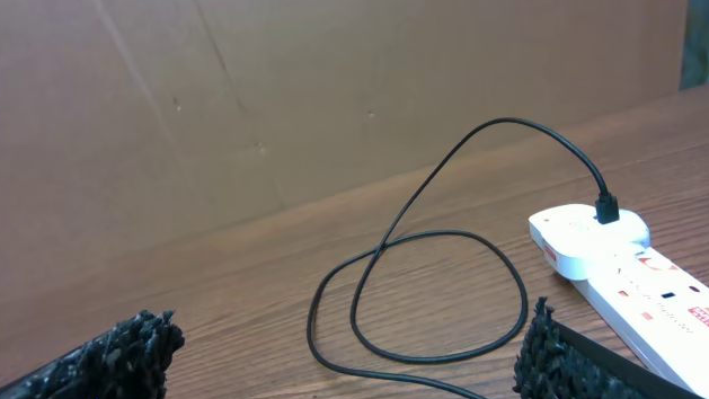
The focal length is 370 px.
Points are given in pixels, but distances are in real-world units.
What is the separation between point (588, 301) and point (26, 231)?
901 millimetres

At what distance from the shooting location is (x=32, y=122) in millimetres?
592

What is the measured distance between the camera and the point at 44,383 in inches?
2.35

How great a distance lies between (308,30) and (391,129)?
194 mm

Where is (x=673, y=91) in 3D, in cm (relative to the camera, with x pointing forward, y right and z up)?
(55.6, 48.3, 16.3)

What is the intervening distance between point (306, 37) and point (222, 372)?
1.478 feet

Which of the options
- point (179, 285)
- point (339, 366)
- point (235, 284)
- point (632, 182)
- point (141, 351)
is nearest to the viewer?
point (141, 351)

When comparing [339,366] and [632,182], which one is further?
[632,182]

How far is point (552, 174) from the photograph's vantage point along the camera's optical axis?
0.471 meters

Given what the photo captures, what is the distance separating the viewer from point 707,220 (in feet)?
1.071

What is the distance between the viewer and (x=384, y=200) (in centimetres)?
56.1

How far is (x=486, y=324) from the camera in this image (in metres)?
0.308

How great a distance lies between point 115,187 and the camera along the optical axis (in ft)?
2.111

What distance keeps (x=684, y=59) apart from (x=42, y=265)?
1168mm

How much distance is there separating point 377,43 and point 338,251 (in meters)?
0.309

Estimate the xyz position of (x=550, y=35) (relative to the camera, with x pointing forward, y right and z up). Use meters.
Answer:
(0.528, 0.283, 0.237)

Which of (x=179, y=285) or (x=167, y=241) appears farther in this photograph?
(x=167, y=241)

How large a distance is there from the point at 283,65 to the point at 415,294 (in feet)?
1.287

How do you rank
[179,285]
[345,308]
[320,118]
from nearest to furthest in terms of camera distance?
[345,308] → [179,285] → [320,118]

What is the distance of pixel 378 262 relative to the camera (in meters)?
0.428

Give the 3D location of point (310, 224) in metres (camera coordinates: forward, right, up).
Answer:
(0.568, -0.068, -0.039)

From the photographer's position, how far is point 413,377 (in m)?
0.260

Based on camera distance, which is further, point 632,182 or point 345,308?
point 632,182
